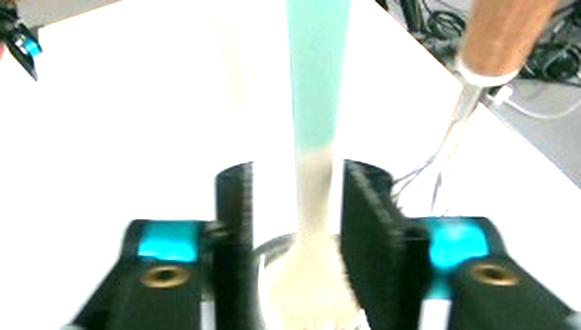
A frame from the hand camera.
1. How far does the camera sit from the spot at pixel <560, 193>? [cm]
about 44.1 centimetres
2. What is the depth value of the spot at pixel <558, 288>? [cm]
about 37.6 centimetres
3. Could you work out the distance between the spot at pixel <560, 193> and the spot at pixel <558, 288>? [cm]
about 10.2 centimetres
